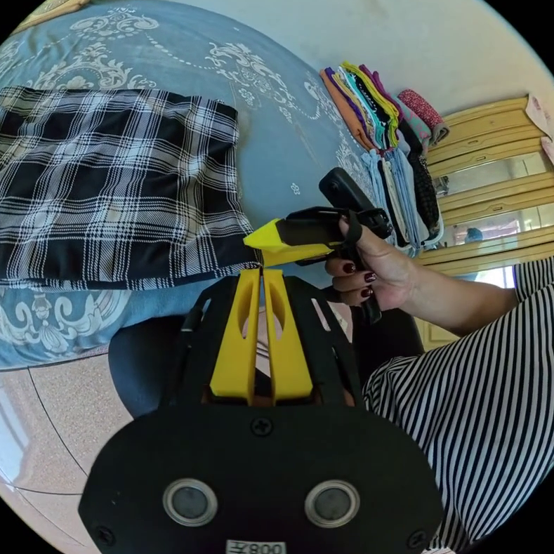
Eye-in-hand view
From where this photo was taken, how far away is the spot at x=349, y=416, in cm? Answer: 4.9
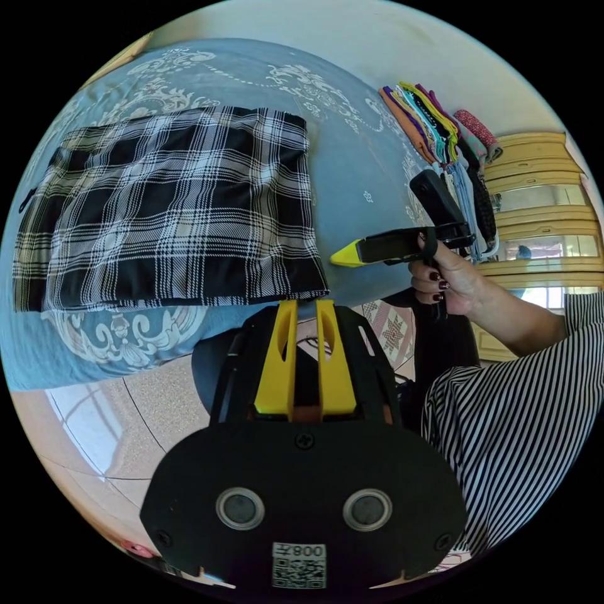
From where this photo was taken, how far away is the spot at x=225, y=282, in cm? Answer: 17.7
